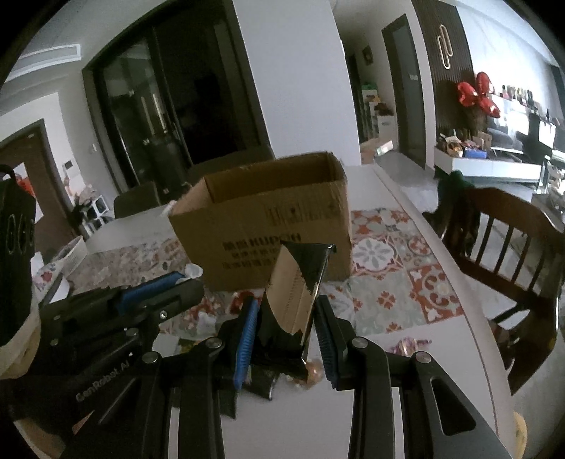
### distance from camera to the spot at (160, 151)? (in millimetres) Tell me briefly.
Depth: 1518 mm.

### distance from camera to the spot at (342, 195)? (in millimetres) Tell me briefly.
Depth: 225 mm.

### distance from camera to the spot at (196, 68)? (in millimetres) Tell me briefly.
Depth: 1141 mm.

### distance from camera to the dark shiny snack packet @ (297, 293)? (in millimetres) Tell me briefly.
Depth: 115 mm.

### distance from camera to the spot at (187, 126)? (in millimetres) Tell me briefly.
Depth: 1413 mm.

